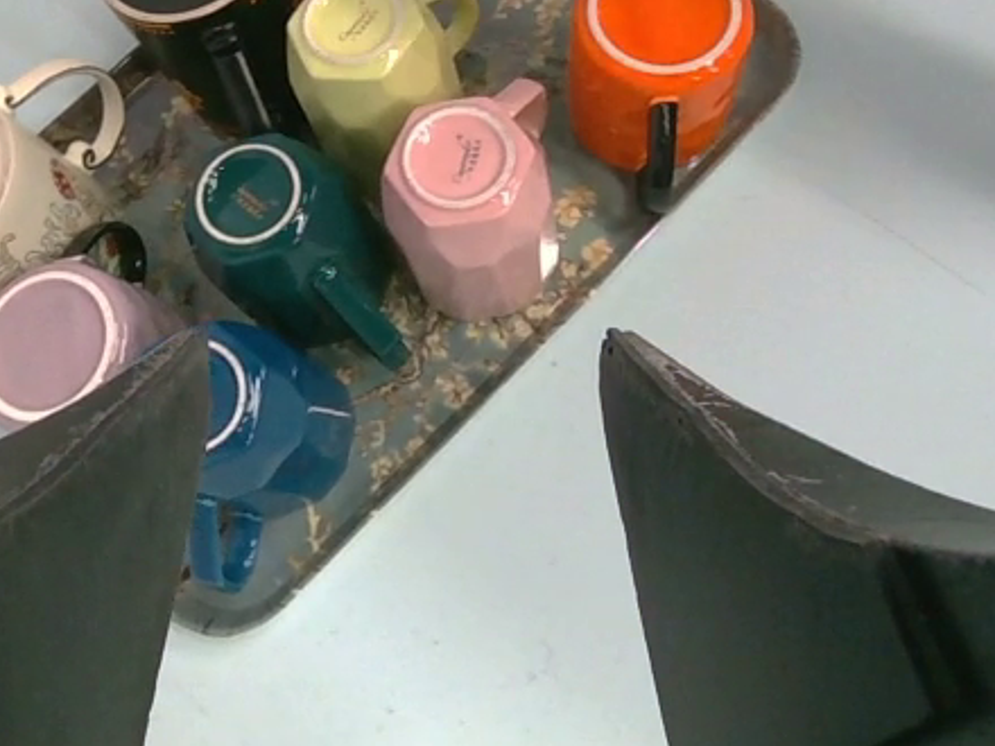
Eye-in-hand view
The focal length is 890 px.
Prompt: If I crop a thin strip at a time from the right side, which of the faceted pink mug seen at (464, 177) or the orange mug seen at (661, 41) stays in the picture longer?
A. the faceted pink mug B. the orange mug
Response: A

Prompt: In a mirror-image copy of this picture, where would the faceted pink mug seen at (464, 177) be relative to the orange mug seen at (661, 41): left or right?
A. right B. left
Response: A

